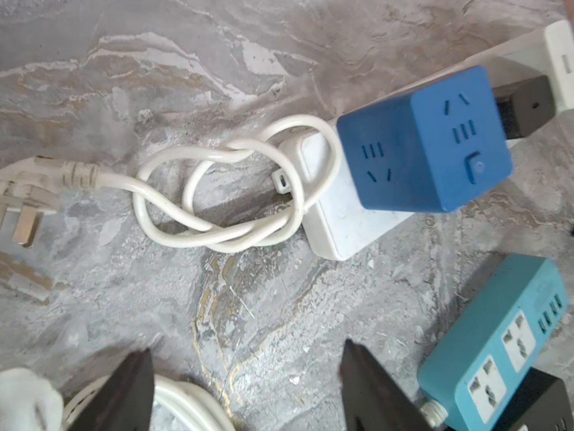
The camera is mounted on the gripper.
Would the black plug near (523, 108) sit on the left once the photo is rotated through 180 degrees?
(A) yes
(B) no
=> A
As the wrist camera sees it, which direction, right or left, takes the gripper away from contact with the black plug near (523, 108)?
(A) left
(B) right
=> A
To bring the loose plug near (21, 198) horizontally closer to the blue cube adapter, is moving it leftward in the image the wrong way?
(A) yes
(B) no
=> A
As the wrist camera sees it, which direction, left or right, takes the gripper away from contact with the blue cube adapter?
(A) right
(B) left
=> B
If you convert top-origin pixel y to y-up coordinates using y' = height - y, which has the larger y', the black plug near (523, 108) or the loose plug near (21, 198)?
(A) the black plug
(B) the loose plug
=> A
